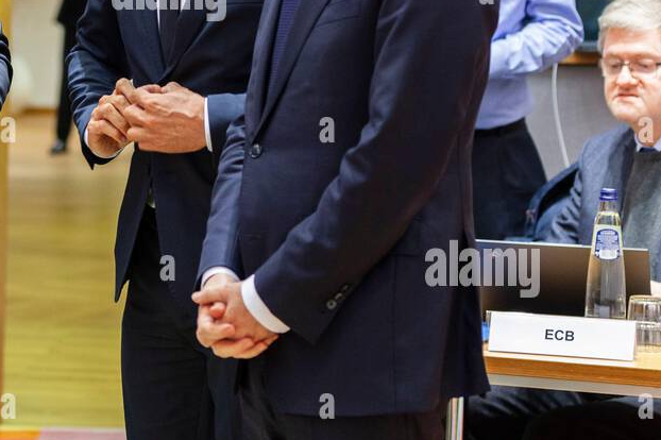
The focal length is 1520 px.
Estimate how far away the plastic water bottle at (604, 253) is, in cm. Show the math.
Edges: (606, 188), (606, 318)
Real span ≈ 26.0 cm
Apparent span = 318 − 188 = 130 px
Distance from the camera = focal length × real span ÷ apparent span = 1520 × 26.0 ÷ 130 = 304.0 cm
